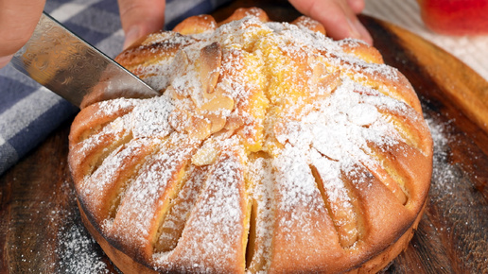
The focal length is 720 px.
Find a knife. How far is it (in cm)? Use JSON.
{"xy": [76, 67], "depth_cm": 33.4}
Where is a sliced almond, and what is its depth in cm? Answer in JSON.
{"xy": [209, 66], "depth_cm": 32.5}
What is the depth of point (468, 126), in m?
0.408
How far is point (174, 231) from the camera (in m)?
0.309
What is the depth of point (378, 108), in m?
0.341
